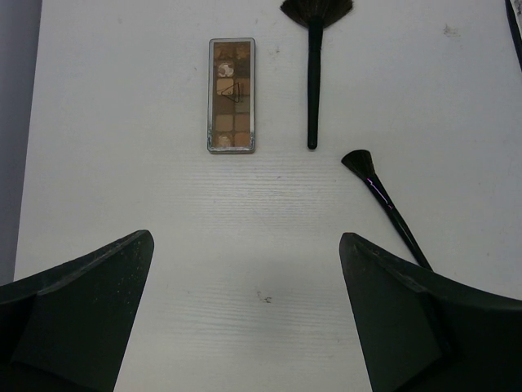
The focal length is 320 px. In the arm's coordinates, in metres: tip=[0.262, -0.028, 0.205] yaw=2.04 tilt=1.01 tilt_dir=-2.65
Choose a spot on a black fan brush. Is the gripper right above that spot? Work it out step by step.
Black fan brush: at (312, 73)
Where the gripper would land: (259, 240)
Offset right in the picture ≈ 0.057 m
Offset up in the picture ≈ 0.179 m
Picture right, in the arm's axes = (cos(yaw), sin(yaw)) = (cos(2.04), sin(2.04)) = (-0.452, 0.892)
Picture up, in the arm's axes = (-sin(yaw), cos(yaw)) = (-0.892, -0.452)
Move = offset right · picture right + offset up · picture up = 0.057 · (-0.452, 0.892) + 0.179 · (-0.892, -0.452) = (-0.185, -0.030) m
Target = tip + move = (0.262, -0.028) + (-0.185, -0.030) = (0.077, -0.058) m
Length of the move = √((-0.185)² + (-0.030)²) = 0.187 m
Lined up (within 0.02 m)? 0.187 ≥ 0.02, so no
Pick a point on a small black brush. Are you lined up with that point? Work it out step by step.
Small black brush: at (383, 205)
Where the gripper would land: (259, 240)
Offset right in the picture ≈ 0.130 m
Offset up in the picture ≈ 0.037 m
Picture right, in the arm's axes = (cos(yaw), sin(yaw)) = (cos(2.04), sin(2.04)) = (-0.452, 0.892)
Picture up, in the arm's axes = (-sin(yaw), cos(yaw)) = (-0.892, -0.452)
Move = offset right · picture right + offset up · picture up = 0.130 · (-0.452, 0.892) + 0.037 · (-0.892, -0.452) = (-0.092, 0.099) m
Target = tip + move = (0.262, -0.028) + (-0.092, 0.099) = (0.170, 0.071) m
Length of the move = √((-0.092)² + 0.099²) = 0.135 m
Lined up (within 0.02 m)? 0.135 ≥ 0.02, so no
